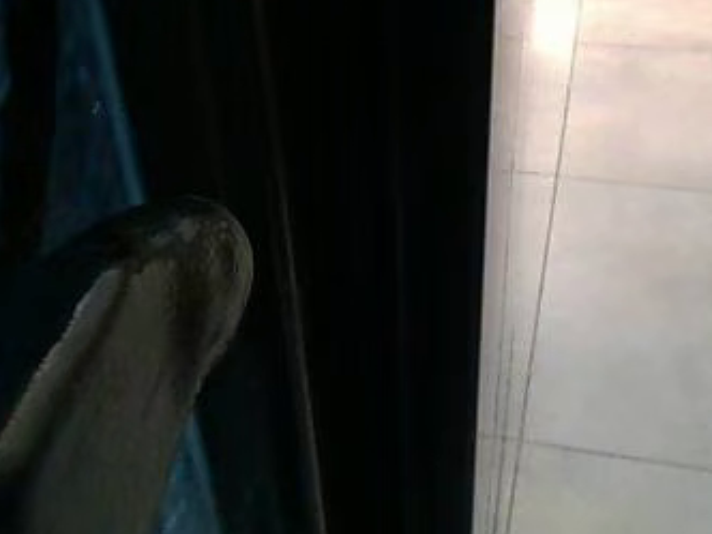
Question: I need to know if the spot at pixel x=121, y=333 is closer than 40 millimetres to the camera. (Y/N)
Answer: N

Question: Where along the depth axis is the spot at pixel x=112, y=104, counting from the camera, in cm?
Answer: Close to 16.9 centimetres.

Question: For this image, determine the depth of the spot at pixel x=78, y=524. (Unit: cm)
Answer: 7.0 centimetres from the camera.

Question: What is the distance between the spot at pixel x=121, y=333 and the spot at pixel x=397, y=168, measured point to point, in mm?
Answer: About 117 millimetres.

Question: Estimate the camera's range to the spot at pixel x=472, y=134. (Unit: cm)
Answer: The camera is 18.0 centimetres from the spot at pixel x=472, y=134.

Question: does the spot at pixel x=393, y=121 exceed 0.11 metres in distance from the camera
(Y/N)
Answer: Y

